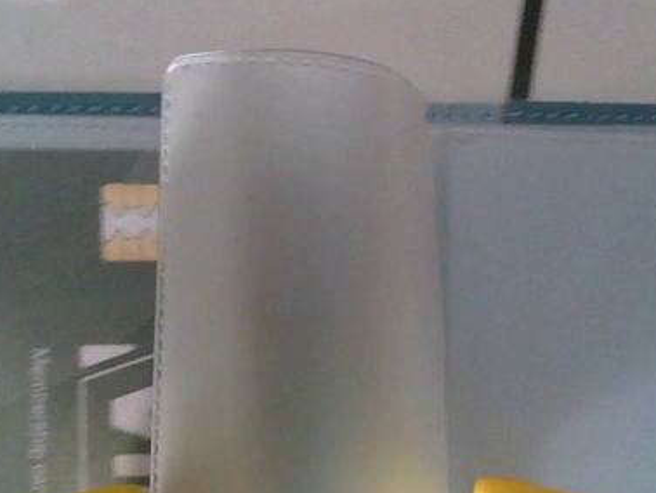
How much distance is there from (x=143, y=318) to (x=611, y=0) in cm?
9.5

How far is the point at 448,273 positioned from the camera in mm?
106

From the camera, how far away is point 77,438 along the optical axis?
3.75 inches

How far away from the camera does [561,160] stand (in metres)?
0.113

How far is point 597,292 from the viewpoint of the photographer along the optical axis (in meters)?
0.110

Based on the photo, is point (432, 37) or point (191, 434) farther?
point (432, 37)

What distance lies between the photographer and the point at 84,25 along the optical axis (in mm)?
109

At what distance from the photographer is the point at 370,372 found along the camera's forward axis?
3.87 inches

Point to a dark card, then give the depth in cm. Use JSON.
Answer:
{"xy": [42, 348], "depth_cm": 9.5}

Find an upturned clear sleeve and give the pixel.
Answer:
(294, 276)

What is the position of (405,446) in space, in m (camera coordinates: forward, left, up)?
(0.100, -0.011, -0.029)

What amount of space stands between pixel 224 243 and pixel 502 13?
63 millimetres

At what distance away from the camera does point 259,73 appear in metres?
0.099

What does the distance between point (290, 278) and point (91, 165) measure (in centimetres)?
3.4

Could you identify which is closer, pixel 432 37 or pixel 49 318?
pixel 49 318

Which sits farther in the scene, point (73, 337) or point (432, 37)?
point (432, 37)

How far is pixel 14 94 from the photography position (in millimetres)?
101

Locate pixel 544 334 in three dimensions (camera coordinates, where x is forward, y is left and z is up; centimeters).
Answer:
(10.7, -3.3, -1.4)
